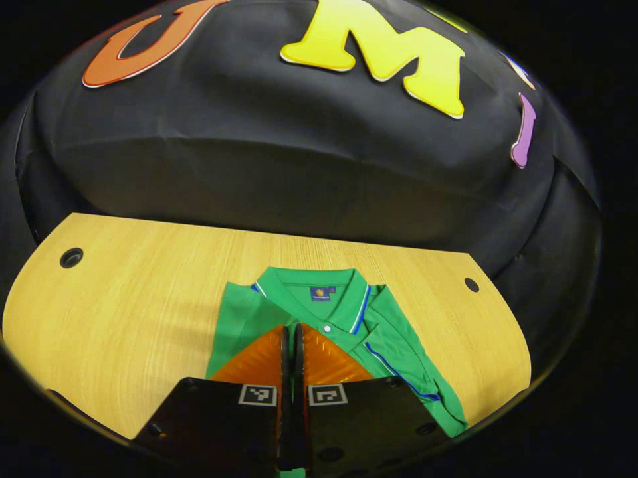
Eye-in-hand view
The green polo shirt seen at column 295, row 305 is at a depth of 25cm.
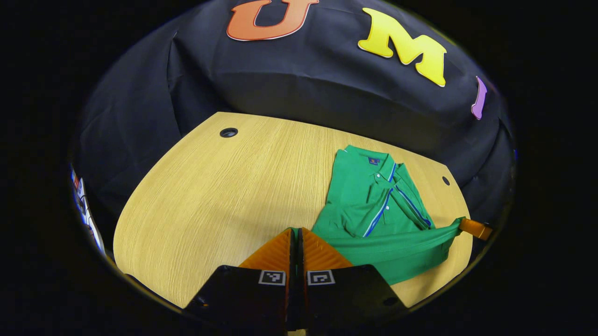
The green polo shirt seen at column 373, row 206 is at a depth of 26cm.
